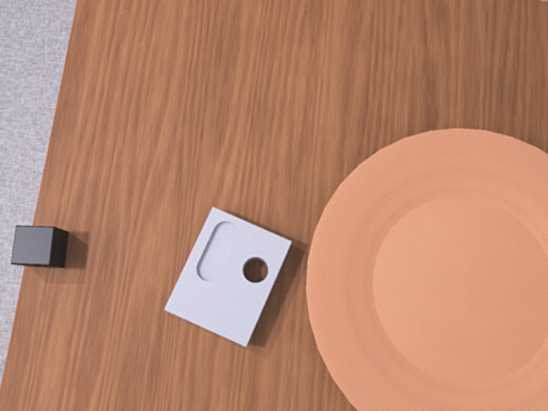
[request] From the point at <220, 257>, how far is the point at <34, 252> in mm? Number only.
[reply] 133
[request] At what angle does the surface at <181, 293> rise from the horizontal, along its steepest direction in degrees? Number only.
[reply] 0
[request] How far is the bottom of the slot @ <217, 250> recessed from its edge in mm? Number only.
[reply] 4
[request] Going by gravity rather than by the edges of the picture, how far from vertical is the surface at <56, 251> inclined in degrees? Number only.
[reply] 0
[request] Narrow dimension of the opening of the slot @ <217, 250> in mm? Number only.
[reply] 18
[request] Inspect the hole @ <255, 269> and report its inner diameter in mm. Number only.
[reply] 19
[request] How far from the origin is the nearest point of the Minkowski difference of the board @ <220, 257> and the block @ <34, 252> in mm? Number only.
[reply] 87
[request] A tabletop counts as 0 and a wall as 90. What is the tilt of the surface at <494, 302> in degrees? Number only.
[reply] 0
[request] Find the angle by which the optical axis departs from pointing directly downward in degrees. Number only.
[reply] 11
